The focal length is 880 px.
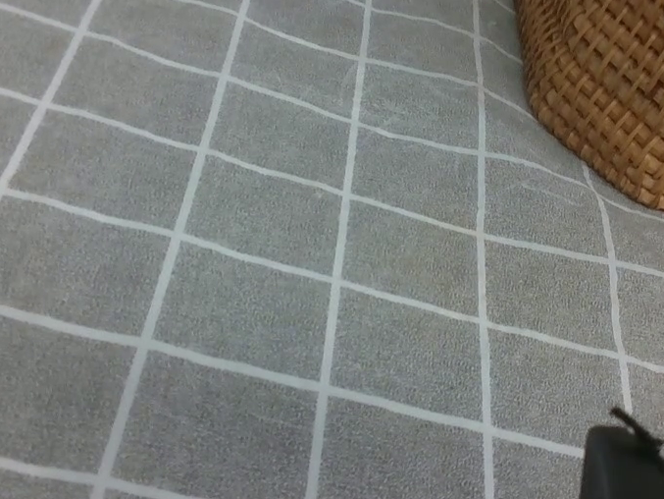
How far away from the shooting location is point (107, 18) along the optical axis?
32.4cm

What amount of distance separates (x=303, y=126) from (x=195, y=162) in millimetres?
48

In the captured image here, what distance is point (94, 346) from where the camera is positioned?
0.23 meters

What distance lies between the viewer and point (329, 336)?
255 mm

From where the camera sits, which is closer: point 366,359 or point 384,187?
point 366,359

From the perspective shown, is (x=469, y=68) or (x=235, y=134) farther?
(x=469, y=68)

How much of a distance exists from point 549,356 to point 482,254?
43 millimetres

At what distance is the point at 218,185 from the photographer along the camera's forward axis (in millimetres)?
284

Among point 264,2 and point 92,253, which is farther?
point 264,2

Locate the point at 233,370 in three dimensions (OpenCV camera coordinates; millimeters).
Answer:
(-26, 32, 237)

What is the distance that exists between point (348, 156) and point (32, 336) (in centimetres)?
13.2

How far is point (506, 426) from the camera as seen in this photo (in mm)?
252

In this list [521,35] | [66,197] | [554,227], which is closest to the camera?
[66,197]

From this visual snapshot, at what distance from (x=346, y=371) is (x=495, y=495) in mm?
53

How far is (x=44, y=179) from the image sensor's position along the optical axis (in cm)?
26.2

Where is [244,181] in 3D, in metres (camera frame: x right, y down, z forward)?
(-0.028, -0.022, 0.289)

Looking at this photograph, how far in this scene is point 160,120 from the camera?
29.6 centimetres

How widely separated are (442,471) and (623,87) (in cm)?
17.5

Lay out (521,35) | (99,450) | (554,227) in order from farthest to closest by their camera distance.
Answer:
1. (521,35)
2. (554,227)
3. (99,450)

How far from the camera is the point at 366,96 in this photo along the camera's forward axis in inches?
13.55

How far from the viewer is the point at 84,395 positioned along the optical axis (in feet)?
0.71

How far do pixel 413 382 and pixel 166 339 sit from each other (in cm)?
7.1

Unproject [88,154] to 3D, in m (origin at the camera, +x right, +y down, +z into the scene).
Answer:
(-0.074, -0.029, 0.275)
